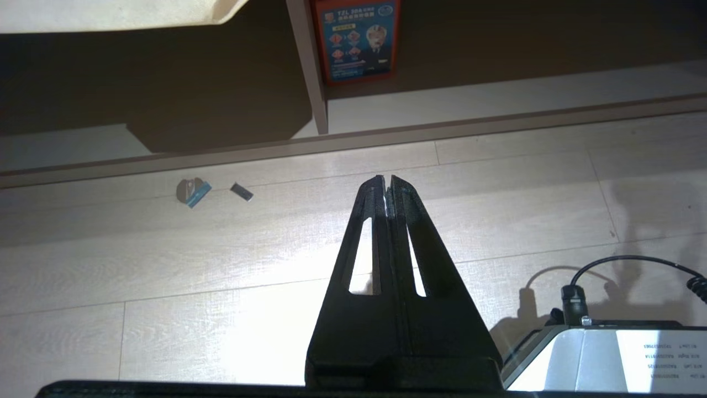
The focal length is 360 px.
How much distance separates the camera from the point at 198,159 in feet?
2.34

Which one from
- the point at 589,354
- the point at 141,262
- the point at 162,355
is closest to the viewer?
the point at 589,354

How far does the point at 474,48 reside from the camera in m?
0.72

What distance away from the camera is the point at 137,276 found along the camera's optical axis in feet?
2.25

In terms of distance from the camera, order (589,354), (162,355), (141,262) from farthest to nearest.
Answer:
(141,262)
(162,355)
(589,354)

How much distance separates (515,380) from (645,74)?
2.191 ft

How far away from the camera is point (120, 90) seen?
714 mm

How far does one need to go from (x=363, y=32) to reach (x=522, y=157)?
1.338ft

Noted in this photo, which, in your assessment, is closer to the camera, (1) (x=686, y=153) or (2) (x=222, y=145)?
(2) (x=222, y=145)

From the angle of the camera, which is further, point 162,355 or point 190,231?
point 190,231

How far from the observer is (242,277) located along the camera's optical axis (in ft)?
2.23

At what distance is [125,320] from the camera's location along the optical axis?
663 millimetres

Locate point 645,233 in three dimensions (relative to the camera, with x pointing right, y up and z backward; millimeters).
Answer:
(563, -54, -690)

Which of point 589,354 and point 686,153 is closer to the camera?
point 589,354

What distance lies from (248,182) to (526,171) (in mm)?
569

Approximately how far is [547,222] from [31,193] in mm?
1047

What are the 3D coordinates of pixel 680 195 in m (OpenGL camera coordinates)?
(0.648, 0.020, -0.710)

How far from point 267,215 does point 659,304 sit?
2.456 ft

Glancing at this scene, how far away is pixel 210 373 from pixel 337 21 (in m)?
0.63

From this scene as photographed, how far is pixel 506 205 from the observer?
0.71 metres

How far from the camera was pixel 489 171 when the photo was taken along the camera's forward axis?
0.73 m

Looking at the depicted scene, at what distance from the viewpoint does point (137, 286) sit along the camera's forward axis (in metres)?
0.68

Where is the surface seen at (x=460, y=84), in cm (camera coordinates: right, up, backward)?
(20.7, 23.7, -70.2)
